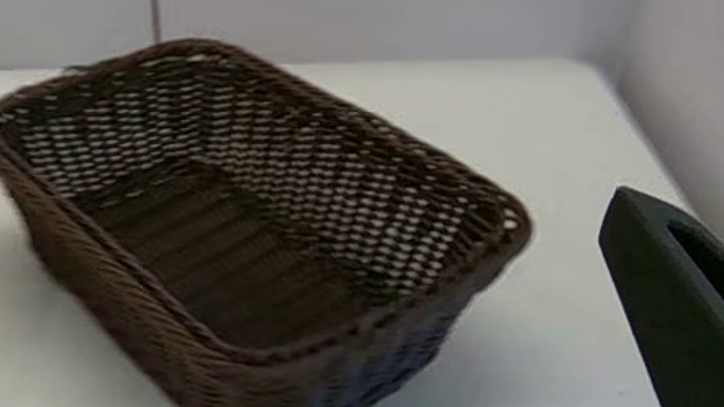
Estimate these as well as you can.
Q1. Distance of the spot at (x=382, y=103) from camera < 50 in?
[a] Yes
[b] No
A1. [a]

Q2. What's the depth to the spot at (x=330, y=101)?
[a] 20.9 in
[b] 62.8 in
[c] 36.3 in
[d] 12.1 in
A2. [a]

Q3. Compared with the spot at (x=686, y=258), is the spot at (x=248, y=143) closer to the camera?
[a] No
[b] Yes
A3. [a]

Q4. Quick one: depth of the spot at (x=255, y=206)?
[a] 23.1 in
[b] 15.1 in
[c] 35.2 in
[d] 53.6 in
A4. [a]

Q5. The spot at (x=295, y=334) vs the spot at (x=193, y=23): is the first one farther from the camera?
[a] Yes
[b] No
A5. [b]

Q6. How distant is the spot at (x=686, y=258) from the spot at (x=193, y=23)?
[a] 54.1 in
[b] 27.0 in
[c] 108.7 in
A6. [b]

